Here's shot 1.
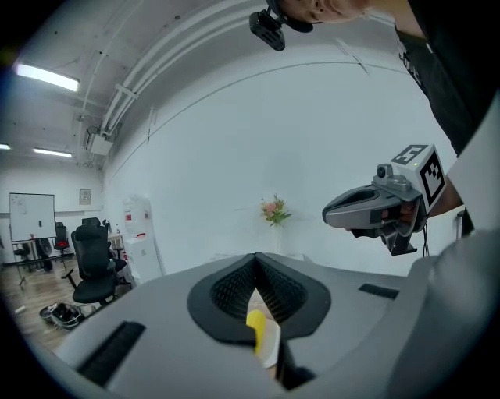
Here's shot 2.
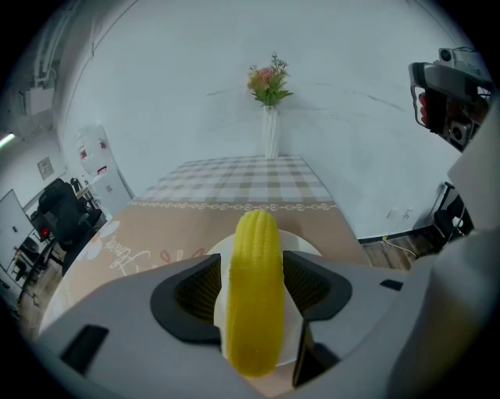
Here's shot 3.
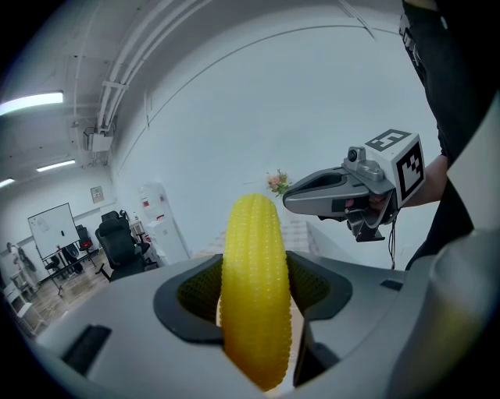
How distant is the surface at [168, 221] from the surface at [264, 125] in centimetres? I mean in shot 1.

118.3 centimeters

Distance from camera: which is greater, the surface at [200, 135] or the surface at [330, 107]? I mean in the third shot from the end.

The surface at [200, 135]

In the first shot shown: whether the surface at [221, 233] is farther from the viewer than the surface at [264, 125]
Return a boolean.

True

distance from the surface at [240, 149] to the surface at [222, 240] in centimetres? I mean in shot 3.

63.4 centimeters

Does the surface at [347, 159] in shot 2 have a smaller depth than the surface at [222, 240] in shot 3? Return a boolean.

True

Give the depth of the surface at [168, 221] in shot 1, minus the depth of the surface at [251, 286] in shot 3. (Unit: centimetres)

96.2 centimeters

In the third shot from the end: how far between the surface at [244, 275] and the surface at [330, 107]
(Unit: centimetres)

94.5 centimeters

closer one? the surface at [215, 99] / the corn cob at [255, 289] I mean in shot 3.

The corn cob at [255, 289]

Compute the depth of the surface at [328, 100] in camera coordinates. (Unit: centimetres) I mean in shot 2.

35.2 centimeters

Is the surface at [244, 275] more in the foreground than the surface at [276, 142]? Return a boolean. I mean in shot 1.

True

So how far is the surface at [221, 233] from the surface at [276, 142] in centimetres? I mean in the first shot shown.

70.6 centimeters

